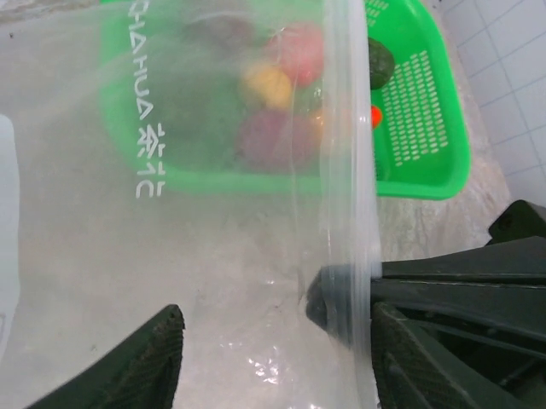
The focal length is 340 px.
The end-effector-frame vertical offset from the gripper line to the food at (x=381, y=60) comes out to 4.4 cm up.
The side offset from the fingertips to the food at (x=381, y=60) works out to 13.4 cm right.
Aligning the TCP with the green basket at (x=421, y=148) requires a shift to the right.
